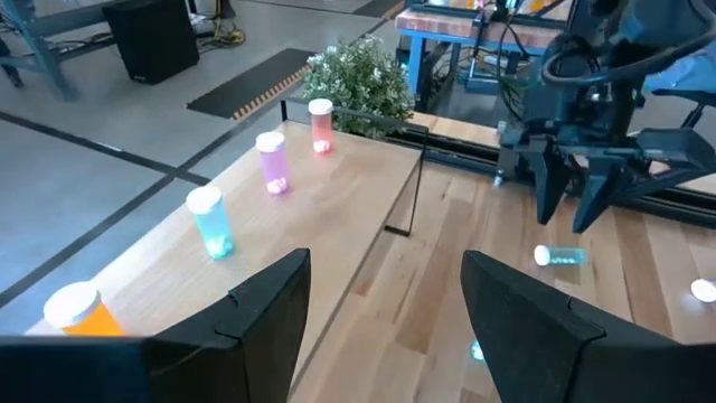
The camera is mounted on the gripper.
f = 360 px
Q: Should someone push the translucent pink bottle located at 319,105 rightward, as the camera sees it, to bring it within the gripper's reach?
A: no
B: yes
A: B
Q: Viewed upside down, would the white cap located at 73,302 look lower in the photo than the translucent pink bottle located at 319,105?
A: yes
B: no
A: B
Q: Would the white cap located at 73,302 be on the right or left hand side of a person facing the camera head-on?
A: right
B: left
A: A
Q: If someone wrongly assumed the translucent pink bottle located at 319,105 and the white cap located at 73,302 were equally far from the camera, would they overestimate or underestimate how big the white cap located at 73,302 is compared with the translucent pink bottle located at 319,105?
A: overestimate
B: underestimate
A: A
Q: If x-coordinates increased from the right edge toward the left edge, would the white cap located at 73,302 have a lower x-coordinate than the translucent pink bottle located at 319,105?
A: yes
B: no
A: B
